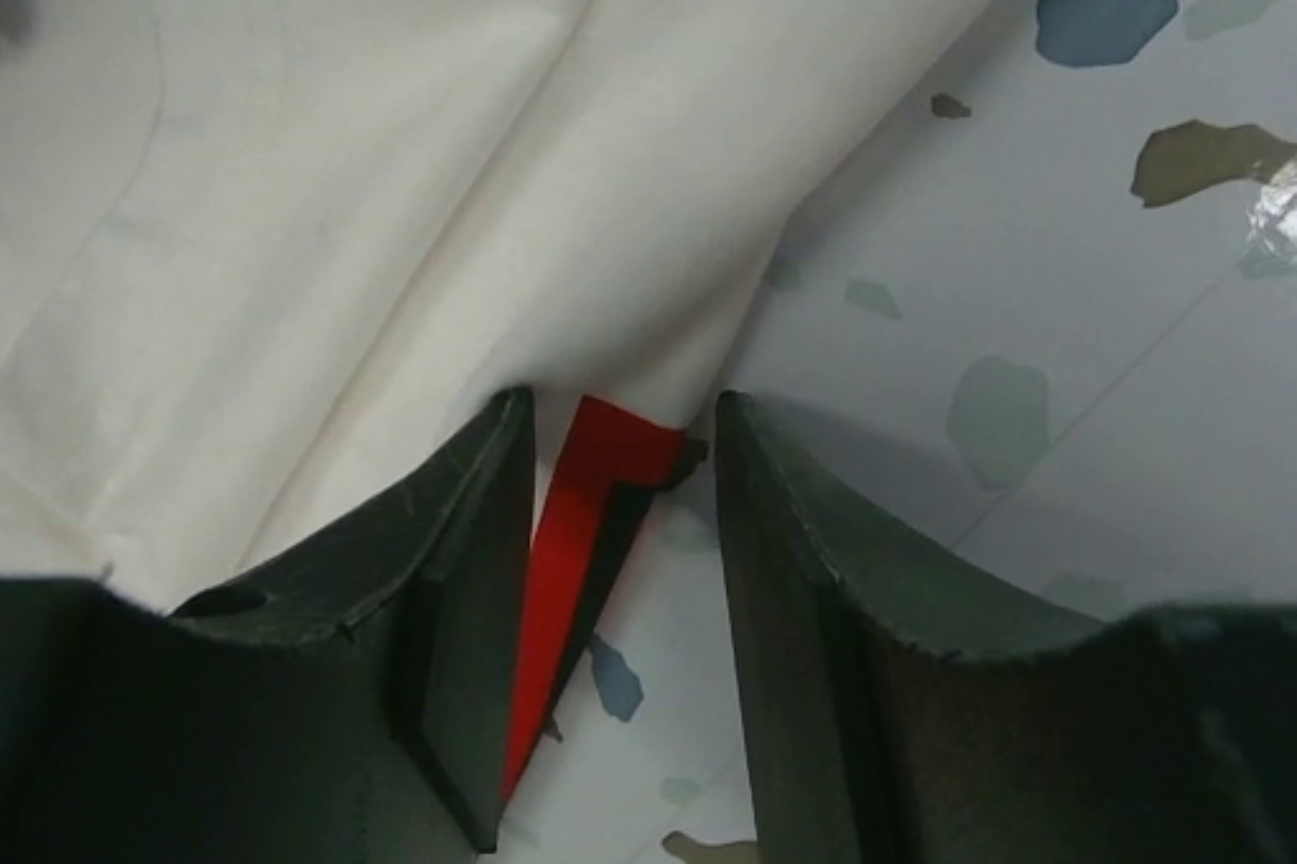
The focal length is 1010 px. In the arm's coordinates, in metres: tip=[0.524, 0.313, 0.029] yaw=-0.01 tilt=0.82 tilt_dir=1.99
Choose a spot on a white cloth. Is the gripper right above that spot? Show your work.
White cloth: at (454, 6)
Going straight down, the gripper lands at: (622, 416)
Error right in the image ≈ -0.025 m
Error up in the image ≈ 0.061 m
Image right, in the arm's axes = (cos(yaw), sin(yaw)) = (cos(-0.01), sin(-0.01)) = (1.000, -0.010)
Image up, in the arm's axes = (-sin(yaw), cos(yaw)) = (0.010, 1.000)
Move = error right × image right + error up × image up = -0.025 × (1.000, -0.010) + 0.061 × (0.010, 1.000) = (-0.024, 0.061) m
Target = tip + move = (0.524, 0.313) + (-0.024, 0.061) = (0.500, 0.374) m
Distance to move = √((-0.024)² + 0.061²) = 0.066 m
Lined up (within 0.02 m)? 0.066 ≥ 0.02, so no
